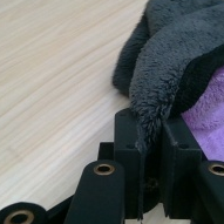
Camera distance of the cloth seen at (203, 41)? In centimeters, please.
~10.8 cm

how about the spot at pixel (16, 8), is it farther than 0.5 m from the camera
no

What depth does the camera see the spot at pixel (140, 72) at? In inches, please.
~4.4 in

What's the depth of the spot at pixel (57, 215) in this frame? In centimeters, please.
~6.5 cm

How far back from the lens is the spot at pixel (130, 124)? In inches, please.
~3.7 in

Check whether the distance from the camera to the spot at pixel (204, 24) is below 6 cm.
no

